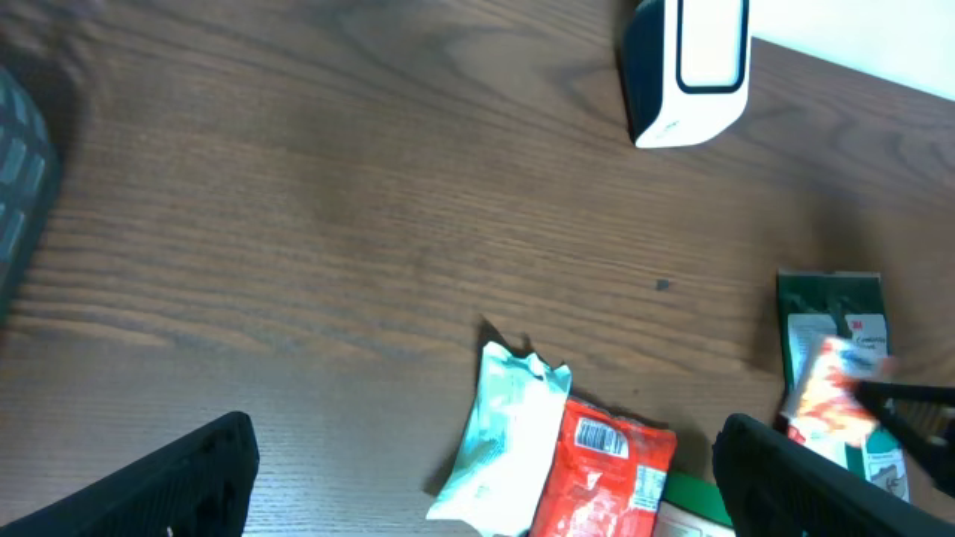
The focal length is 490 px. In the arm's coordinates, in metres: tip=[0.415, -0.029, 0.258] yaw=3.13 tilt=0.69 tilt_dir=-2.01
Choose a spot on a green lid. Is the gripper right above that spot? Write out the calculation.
Green lid: pixel (691, 492)
Going straight down, the gripper lands at: (356, 372)
Offset right in the picture ≈ 0.257 m
Offset up in the picture ≈ -0.094 m
Picture right, in the arm's axes = (cos(yaw), sin(yaw)) = (cos(3.13), sin(3.13)) = (-1.000, 0.012)
Picture up, in the arm's axes = (-sin(yaw), cos(yaw)) = (-0.012, -1.000)
Move = offset right × picture right + offset up × picture up = 0.257 × (-1.000, 0.012) + (-0.094) × (-0.012, -1.000) = (-0.256, 0.097) m
Target = tip + move = (0.415, -0.029) + (-0.256, 0.097) = (0.159, 0.068) m
Distance to move = √((-0.256)² + 0.097²) = 0.274 m
Lined up (within 0.02 m)? 0.274 ≥ 0.02, so no
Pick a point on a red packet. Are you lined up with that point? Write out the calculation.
Red packet: pixel (615, 452)
Going straight down, the gripper lands at: (356, 372)
Offset right in the picture ≈ 0.190 m
Offset up in the picture ≈ -0.060 m
Picture right, in the arm's axes = (cos(yaw), sin(yaw)) = (cos(3.13), sin(3.13)) = (-1.000, 0.012)
Picture up, in the arm's axes = (-sin(yaw), cos(yaw)) = (-0.012, -1.000)
Move = offset right × picture right + offset up × picture up = 0.190 × (-1.000, 0.012) + (-0.060) × (-0.012, -1.000) = (-0.189, 0.062) m
Target = tip + move = (0.415, -0.029) + (-0.189, 0.062) = (0.226, 0.033) m
Distance to move = √((-0.189)² + 0.062²) = 0.199 m
Lined up (within 0.02 m)? 0.199 ≥ 0.02, so no
